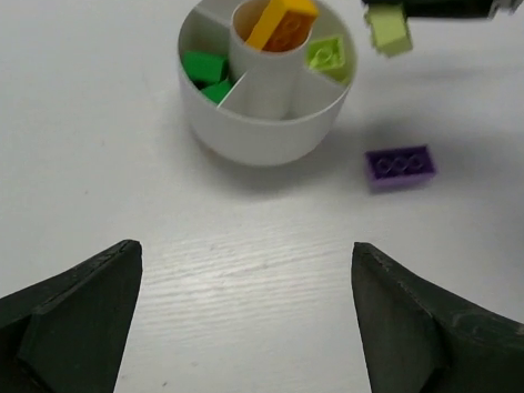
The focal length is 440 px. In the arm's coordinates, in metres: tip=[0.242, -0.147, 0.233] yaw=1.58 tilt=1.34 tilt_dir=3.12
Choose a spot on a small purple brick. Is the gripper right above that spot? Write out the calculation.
Small purple brick: pixel (393, 168)
Spot straight below the gripper: (220, 343)
Error right in the image ≈ 0.154 m
Error up in the image ≈ 0.157 m
Image right, in the arm's axes = (cos(yaw), sin(yaw)) = (cos(1.58), sin(1.58)) = (-0.009, 1.000)
Image up, in the arm's axes = (-sin(yaw), cos(yaw)) = (-1.000, -0.009)
Move = error right × image right + error up × image up = 0.154 × (-0.009, 1.000) + 0.157 × (-1.000, -0.009) = (-0.158, 0.153) m
New position = tip + move = (0.242, -0.147) + (-0.158, 0.153) = (0.084, 0.006) m
Distance to move = √((-0.158)² + 0.153²) = 0.220 m
Lined up (within 0.02 m)? 0.220 ≥ 0.02, so no
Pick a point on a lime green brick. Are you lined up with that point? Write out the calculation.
Lime green brick: pixel (391, 34)
Spot straight below the gripper: (220, 343)
Error right in the image ≈ 0.099 m
Error up in the image ≈ 0.173 m
Image right, in the arm's axes = (cos(yaw), sin(yaw)) = (cos(1.58), sin(1.58)) = (-0.009, 1.000)
Image up, in the arm's axes = (-sin(yaw), cos(yaw)) = (-1.000, -0.009)
Move = error right × image right + error up × image up = 0.099 × (-0.009, 1.000) + 0.173 × (-1.000, -0.009) = (-0.174, 0.097) m
New position = tip + move = (0.242, -0.147) + (-0.174, 0.097) = (0.068, -0.050) m
Distance to move = √((-0.174)² + 0.097²) = 0.199 m
Lined up (within 0.02 m)? 0.199 ≥ 0.02, so no
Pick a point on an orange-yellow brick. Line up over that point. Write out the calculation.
Orange-yellow brick: pixel (282, 29)
Spot straight below the gripper: (220, 343)
Error right in the image ≈ 0.033 m
Error up in the image ≈ 0.212 m
Image right, in the arm's axes = (cos(yaw), sin(yaw)) = (cos(1.58), sin(1.58)) = (-0.009, 1.000)
Image up, in the arm's axes = (-sin(yaw), cos(yaw)) = (-1.000, -0.009)
Move = error right × image right + error up × image up = 0.033 × (-0.009, 1.000) + 0.212 × (-1.000, -0.009) = (-0.212, 0.031) m
New position = tip + move = (0.242, -0.147) + (-0.212, 0.031) = (0.030, -0.116) m
Distance to move = √((-0.212)² + 0.031²) = 0.214 m
Lined up before the move (within 0.02 m)? 0.214 ≥ 0.02, so no
